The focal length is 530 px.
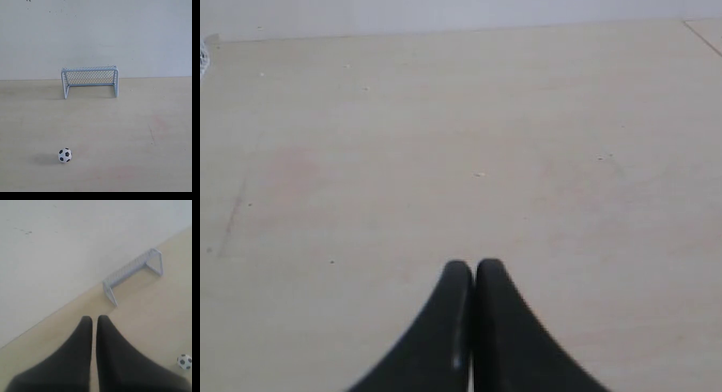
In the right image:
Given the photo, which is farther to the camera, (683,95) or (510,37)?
(510,37)

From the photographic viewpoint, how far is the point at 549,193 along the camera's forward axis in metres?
0.406

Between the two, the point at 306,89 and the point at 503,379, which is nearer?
the point at 503,379

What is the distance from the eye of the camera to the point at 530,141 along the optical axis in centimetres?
46.3

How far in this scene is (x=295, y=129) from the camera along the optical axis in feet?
1.619

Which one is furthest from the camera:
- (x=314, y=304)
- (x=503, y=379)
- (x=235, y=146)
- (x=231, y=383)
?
(x=235, y=146)

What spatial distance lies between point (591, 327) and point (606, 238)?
77 mm

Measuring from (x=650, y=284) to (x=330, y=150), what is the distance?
0.283 metres

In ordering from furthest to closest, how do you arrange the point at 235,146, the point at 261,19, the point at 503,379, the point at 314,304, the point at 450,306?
the point at 261,19
the point at 235,146
the point at 314,304
the point at 450,306
the point at 503,379

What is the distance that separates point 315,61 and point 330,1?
85mm

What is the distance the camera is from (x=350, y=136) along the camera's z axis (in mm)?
480

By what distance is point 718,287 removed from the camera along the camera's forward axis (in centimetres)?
32.9

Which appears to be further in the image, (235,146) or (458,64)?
(458,64)

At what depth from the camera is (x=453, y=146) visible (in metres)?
0.461

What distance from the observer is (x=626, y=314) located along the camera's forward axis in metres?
0.316

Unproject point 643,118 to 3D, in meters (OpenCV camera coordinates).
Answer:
(0.171, -0.073, 0.487)

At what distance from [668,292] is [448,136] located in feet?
0.761

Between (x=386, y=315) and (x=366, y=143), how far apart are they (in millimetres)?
192

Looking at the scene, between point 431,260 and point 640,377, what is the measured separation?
5.66 inches

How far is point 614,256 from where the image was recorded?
0.352 meters

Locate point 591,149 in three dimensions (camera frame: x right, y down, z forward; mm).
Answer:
(112, -40, 449)

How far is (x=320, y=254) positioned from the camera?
364 mm

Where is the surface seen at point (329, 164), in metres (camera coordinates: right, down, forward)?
(-0.111, -0.027, 0.446)
